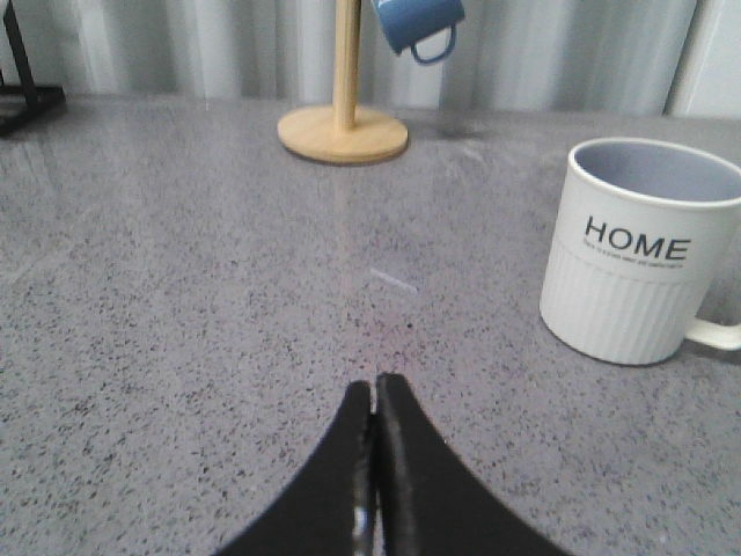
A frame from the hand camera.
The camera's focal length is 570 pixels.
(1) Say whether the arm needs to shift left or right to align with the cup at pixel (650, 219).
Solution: Right.
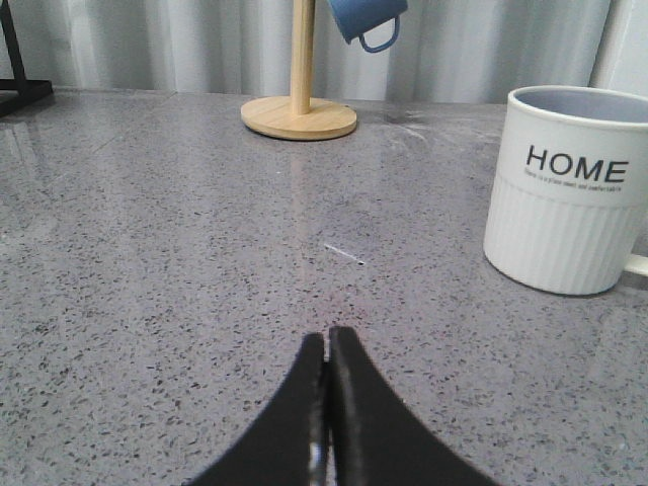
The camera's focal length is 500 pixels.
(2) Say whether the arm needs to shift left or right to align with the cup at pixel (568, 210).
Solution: Right.
